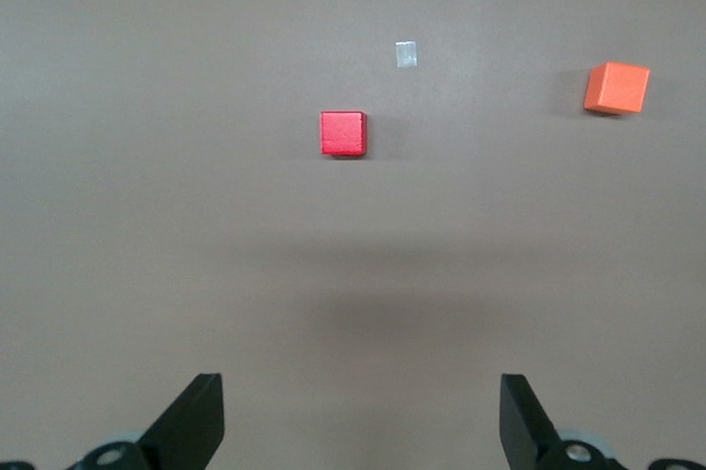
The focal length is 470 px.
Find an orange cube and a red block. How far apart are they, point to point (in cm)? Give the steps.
Orange cube: at (616, 85), depth: about 52.0 cm
Red block: at (344, 128), depth: about 54.0 cm
Difference across the image: about 30.7 cm
Depth difference = 54.0 - 52.0 = 2.0 cm
Total distance = sqrt(difference across the image^2 + depth difference^2) = sqrt(30.7^2 + 2.0^2) = 30.8 cm
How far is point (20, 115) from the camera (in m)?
0.599
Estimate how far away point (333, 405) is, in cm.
64.3
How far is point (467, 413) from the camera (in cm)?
63.8
